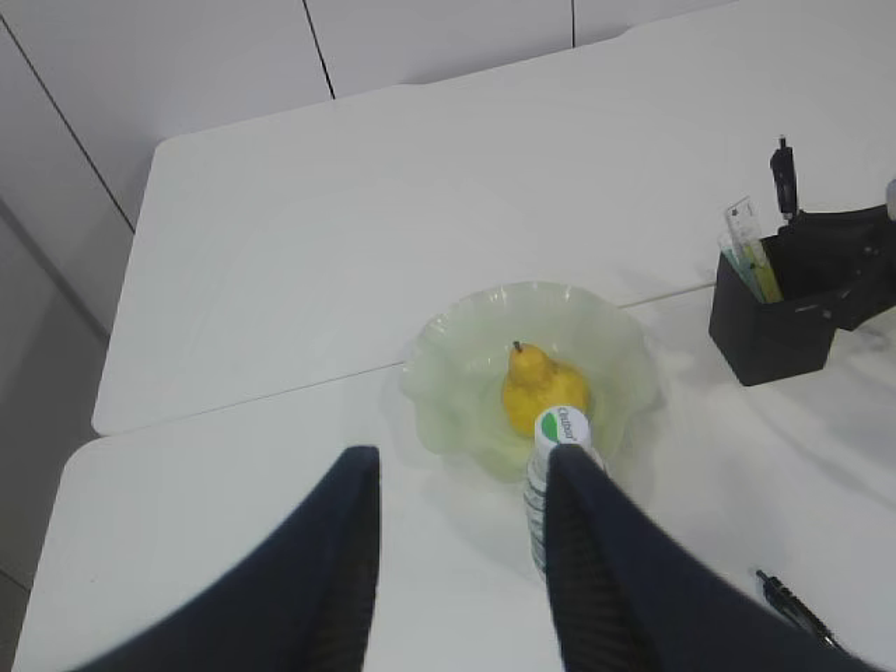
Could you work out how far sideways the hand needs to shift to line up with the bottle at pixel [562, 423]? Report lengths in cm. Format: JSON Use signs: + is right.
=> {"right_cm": 6.1}
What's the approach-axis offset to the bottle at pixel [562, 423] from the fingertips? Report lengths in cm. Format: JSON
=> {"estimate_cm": 24.4}
